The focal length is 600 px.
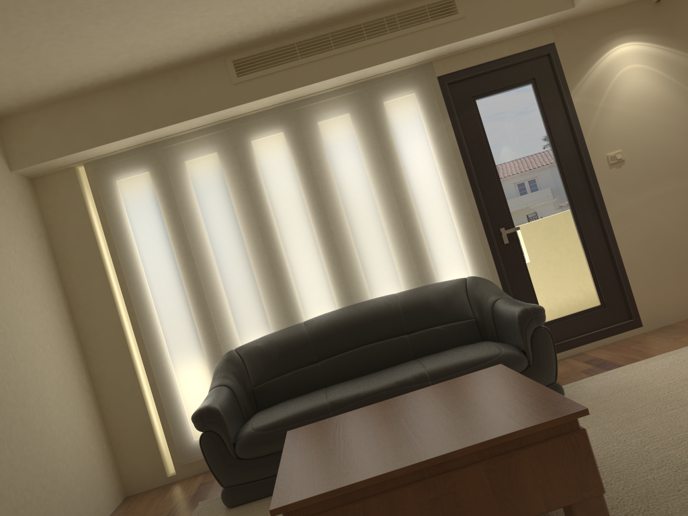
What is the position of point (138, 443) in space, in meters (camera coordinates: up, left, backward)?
(-1.45, 1.60, -4.66)

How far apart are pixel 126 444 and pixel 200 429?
4.45ft

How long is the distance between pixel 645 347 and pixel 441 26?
112 inches

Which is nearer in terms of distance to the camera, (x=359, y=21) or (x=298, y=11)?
(x=298, y=11)

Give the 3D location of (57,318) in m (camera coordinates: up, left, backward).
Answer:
(-0.45, 2.12, -4.41)

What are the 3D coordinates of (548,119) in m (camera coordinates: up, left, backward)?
(1.13, -1.67, -4.86)

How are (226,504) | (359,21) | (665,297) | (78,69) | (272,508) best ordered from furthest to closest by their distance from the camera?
1. (665,297)
2. (359,21)
3. (78,69)
4. (226,504)
5. (272,508)

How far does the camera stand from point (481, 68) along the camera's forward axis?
190 inches

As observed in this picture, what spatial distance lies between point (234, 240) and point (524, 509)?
3154 millimetres

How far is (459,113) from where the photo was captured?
483cm

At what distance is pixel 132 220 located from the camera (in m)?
4.68

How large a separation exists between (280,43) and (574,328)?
10.6 feet

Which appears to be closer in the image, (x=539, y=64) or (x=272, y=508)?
(x=272, y=508)

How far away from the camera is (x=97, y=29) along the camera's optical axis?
354 cm

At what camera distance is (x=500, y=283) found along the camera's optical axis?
4.77 metres

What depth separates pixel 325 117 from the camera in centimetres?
475

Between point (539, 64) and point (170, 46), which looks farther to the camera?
point (539, 64)

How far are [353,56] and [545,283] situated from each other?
236 cm

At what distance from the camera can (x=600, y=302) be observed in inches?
191

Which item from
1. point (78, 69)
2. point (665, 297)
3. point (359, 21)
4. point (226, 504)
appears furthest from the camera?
point (665, 297)

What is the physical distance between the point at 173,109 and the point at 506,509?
3566 millimetres

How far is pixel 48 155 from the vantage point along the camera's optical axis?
4391mm

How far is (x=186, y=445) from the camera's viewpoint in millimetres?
4650
